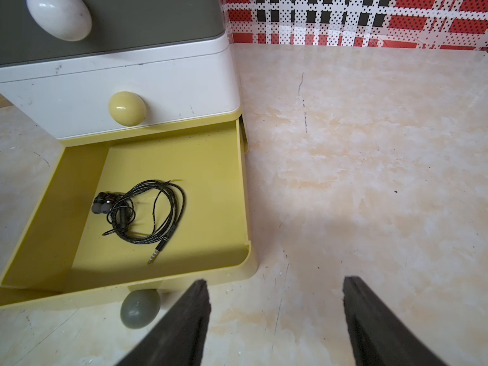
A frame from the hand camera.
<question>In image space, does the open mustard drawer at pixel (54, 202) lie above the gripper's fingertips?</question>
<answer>yes</answer>
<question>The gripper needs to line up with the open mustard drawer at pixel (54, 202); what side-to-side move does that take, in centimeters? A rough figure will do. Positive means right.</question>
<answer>-22</answer>
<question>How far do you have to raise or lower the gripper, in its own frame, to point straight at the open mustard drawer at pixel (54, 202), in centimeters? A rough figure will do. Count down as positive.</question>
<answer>3</answer>
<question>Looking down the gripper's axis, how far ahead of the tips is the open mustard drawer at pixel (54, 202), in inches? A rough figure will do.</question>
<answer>4</answer>
